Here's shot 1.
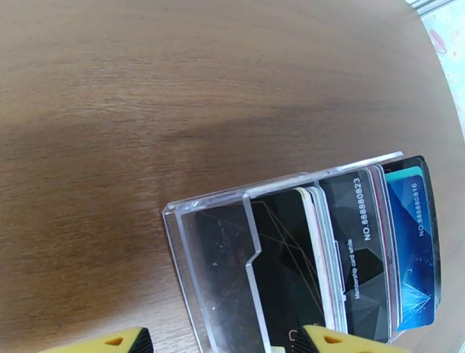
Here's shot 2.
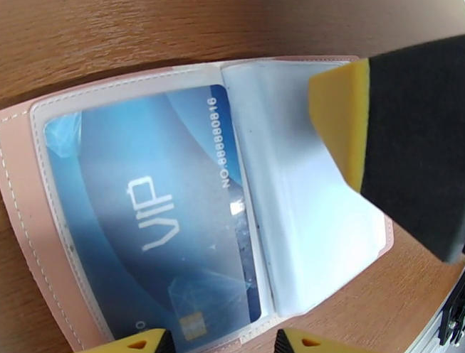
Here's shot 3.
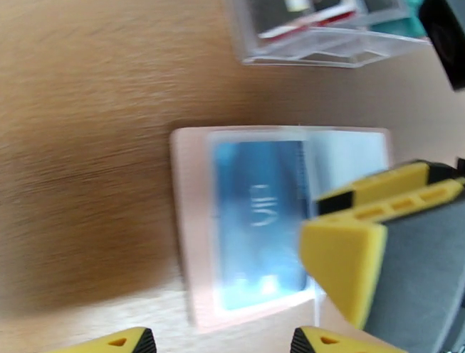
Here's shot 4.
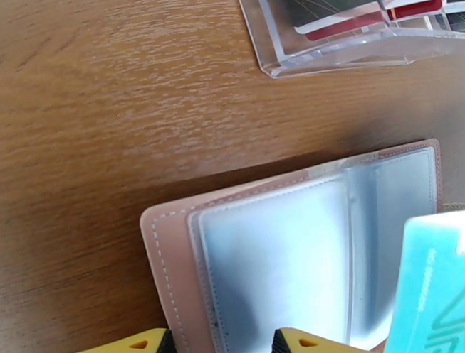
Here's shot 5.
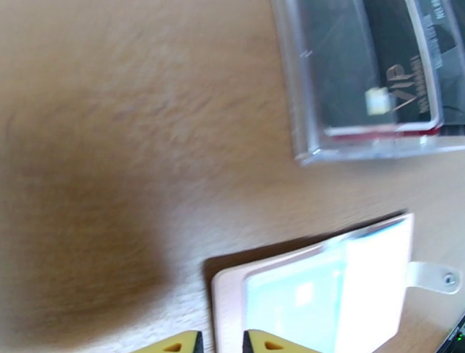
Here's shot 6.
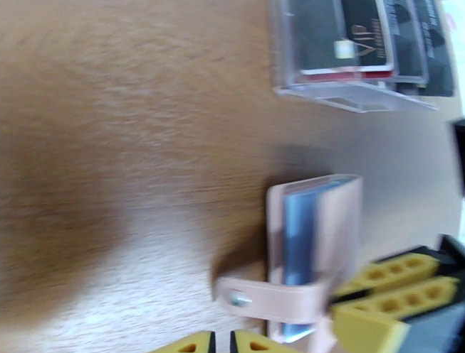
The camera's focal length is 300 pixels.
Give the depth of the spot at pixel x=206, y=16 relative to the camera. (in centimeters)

13.4 centimeters

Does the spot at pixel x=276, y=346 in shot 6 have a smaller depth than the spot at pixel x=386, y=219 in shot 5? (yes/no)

Yes

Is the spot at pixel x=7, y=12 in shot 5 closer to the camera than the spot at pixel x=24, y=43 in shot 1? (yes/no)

Yes

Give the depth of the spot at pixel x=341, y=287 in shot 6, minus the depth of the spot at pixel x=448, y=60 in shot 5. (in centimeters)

3.7 centimeters

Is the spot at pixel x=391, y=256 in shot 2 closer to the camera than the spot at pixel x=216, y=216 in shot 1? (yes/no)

No

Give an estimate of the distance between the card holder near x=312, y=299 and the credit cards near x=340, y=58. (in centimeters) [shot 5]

11.8 centimeters

